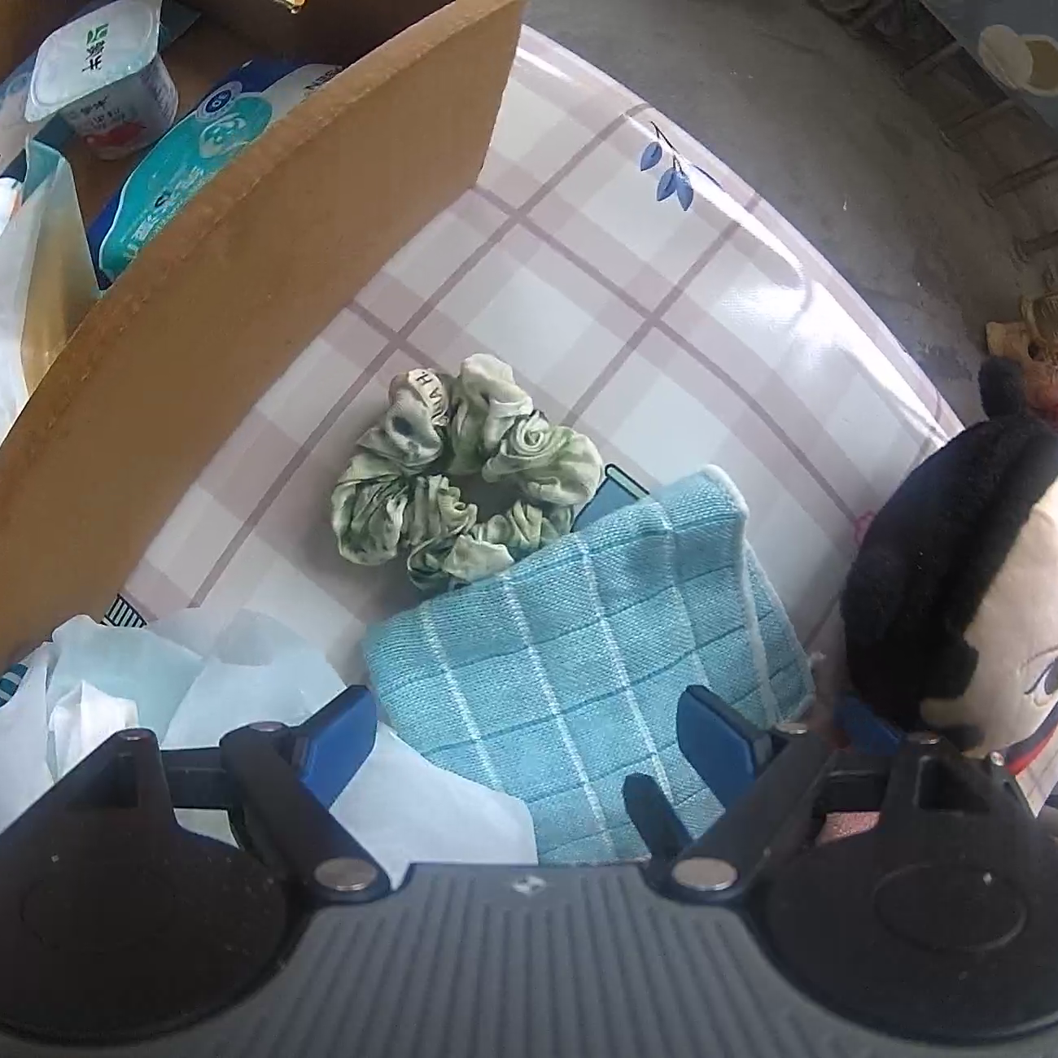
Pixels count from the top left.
In the displayed image, does the teal cloth located at column 536, row 681 lie down or up relative to the green scrunchie?
down
Does the green scrunchie measure less than 0.2 metres in width?
yes
